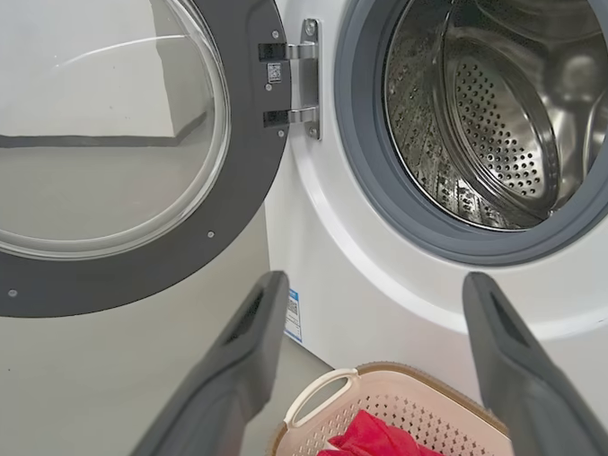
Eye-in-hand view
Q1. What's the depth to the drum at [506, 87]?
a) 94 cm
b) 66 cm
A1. b

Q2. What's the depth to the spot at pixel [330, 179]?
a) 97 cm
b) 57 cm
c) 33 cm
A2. b

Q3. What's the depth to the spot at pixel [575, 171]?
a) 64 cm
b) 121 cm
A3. a

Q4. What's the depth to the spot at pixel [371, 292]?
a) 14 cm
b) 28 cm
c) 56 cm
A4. c

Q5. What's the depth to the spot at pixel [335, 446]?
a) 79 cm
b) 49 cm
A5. b

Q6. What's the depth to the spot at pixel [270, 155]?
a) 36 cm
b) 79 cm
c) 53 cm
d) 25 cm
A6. c

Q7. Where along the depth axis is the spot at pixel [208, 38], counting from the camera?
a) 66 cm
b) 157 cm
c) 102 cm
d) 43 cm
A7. d

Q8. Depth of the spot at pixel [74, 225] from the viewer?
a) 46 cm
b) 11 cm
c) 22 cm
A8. a

